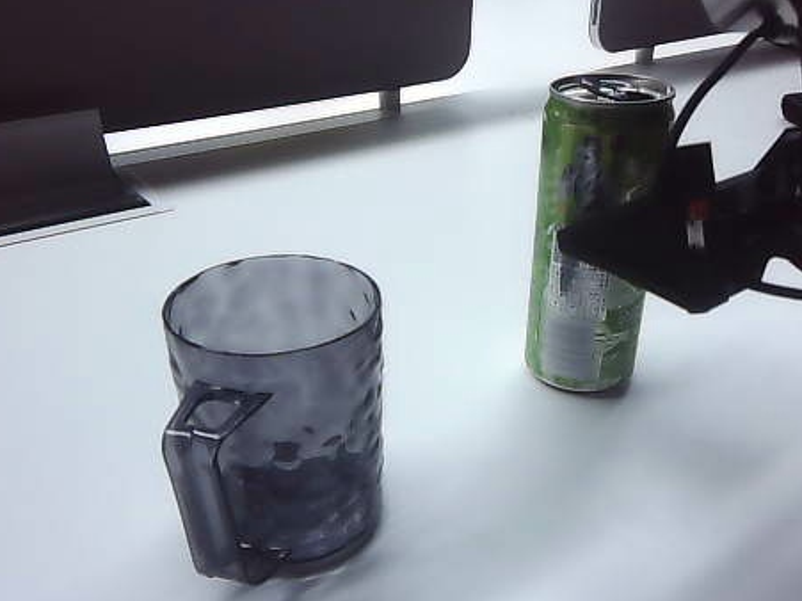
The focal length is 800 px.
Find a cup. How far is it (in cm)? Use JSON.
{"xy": [272, 416], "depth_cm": 25.6}
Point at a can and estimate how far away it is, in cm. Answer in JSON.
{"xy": [585, 331], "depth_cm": 38.0}
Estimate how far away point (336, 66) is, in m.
0.784
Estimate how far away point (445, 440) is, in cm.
36.8
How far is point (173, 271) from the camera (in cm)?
52.5
